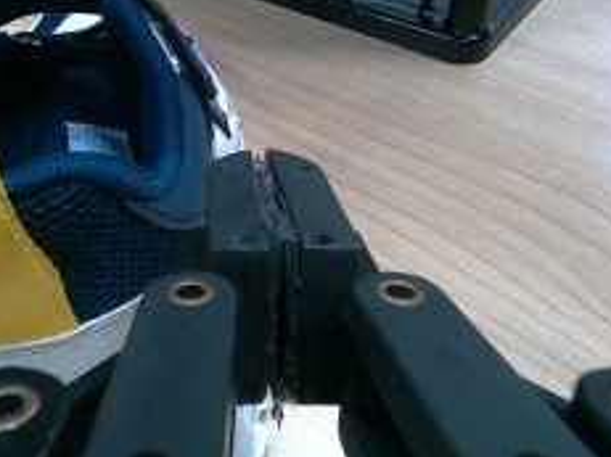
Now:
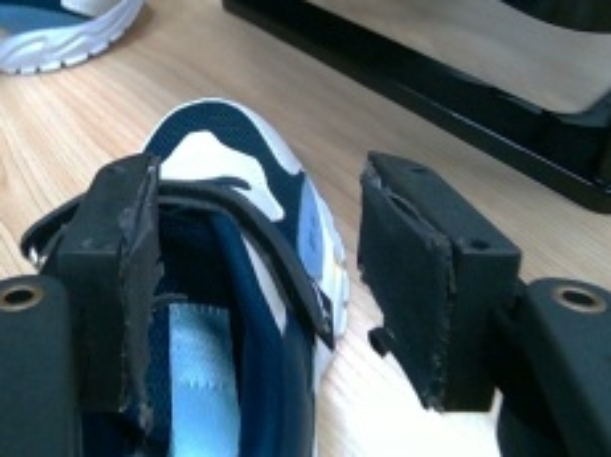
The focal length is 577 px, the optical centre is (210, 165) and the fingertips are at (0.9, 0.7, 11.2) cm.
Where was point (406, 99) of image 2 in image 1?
out of view
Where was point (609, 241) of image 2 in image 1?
[467, 82]
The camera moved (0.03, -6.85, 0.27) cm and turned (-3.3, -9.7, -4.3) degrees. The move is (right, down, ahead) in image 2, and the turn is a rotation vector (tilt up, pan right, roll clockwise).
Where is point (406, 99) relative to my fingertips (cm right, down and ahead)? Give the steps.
In image 1: out of view, so can't triangulate
Estimated depth ~ 28.8 cm
Right of the camera = (x - centre x) * depth / focal length = (406 - 210) * 28.8 / 577 = 9.8 cm
Down from the camera = (y - centre y) * depth / focal length = (99 - 165) * 28.8 / 577 = -3.3 cm
From the fingertips = (right, down, depth) - fingertips = (9.8, -3.3, 28.8) - (0.9, 0.7, 11.2) = (8.9, -4.0, 17.6) cm
Would closing now pinch that exact spot? no
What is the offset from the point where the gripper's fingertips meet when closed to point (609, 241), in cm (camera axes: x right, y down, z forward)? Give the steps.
In image 1: (467, 82)
Lens distortion: small
With the camera's turn undone = (467, 82) rotated by (3.3, 9.7, 4.3) degrees = (606, 63)
Parallax in y = 63 - 241 = -178 px
Pixels from centre = 63 - 165 = -102 px
Depth = (focal length * move down - pixels from centre * move ahead) / parallax = (577 * (-6.85) - (-102) * 0.27) / (-178) = (-3952.45 - (-27.54)) / (-178) = -3924.91 / (-178) = 22.1 cm
Right of the camera ~ 15.5 cm
Down from the camera ~ 2.9 cm
From the fingertips = (right, down, depth) - fingertips = (15.5, 2.9, 22.1) - (0.9, 0.7, 11.2) = (14.6, 2.2, 10.9) cm
Would closing now pinch that exact spot? no
